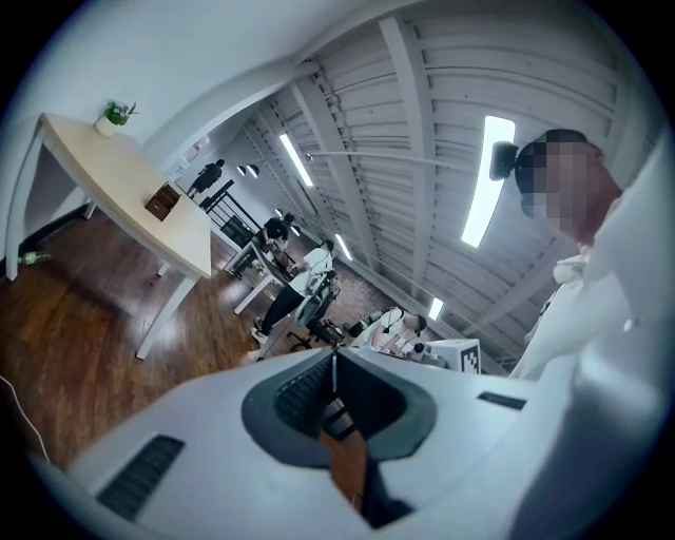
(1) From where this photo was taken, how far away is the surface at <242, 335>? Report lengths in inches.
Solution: About 59.8in
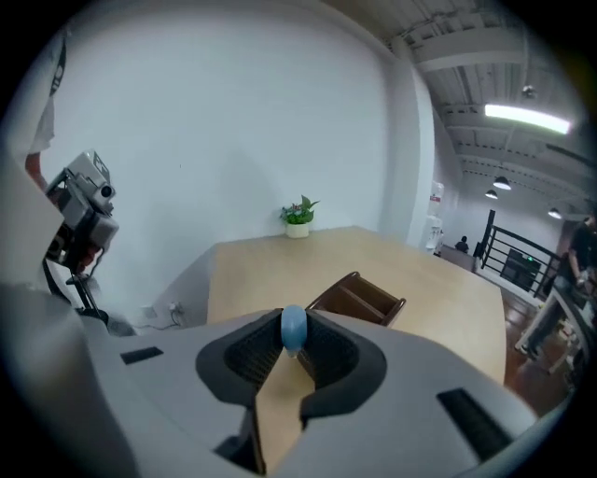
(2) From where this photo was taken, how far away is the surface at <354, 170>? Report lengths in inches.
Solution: About 35.5in
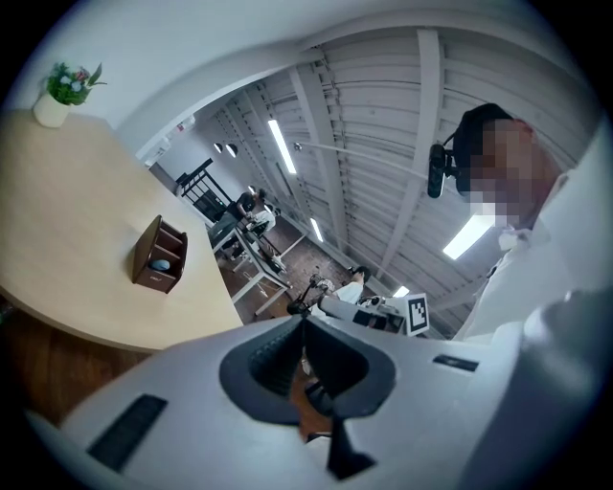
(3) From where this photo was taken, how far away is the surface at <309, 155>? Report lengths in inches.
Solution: About 112.8in
